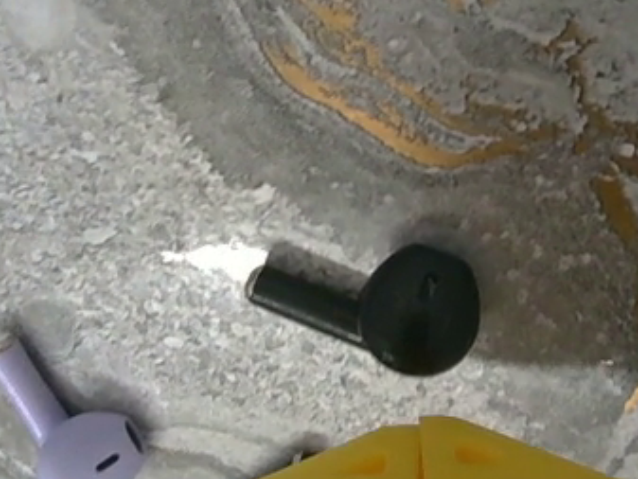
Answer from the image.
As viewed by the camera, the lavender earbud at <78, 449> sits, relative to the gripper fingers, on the left.
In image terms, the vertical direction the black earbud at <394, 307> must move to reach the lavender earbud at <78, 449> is down.
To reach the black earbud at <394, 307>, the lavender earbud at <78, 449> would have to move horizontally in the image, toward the right.
